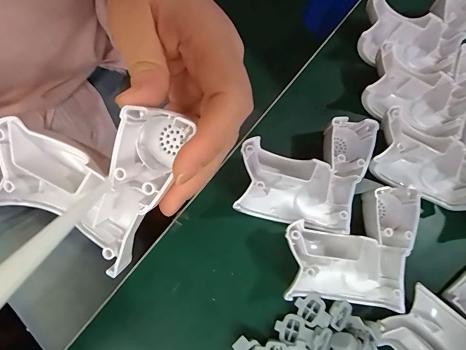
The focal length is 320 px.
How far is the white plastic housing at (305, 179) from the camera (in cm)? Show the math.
Edge pixels: (240, 148), (374, 147)
Physical size ≈ 10.6 cm
Size in the image = √((374 − 240)² + (148 − 147)²) = 134 px
Depth = focal length × physical size ÷ size in the image = 320 × 10.6 ÷ 134 = 25.3 cm
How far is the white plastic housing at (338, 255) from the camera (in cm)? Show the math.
Edge pixels: (285, 237), (416, 237)
Physical size ≈ 9.9 cm
Size in the image = 416 − 285 = 131 px
Depth = focal length × physical size ÷ size in the image = 320 × 9.9 ÷ 131 = 24.2 cm
